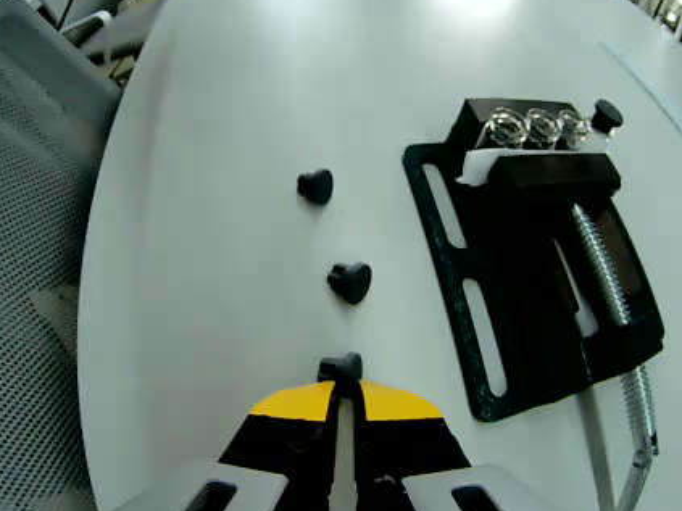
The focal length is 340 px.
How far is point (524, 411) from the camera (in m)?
0.12
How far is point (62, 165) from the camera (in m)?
0.19
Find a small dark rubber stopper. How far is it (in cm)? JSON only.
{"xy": [349, 281], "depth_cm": 14.3}
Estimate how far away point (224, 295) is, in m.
0.15
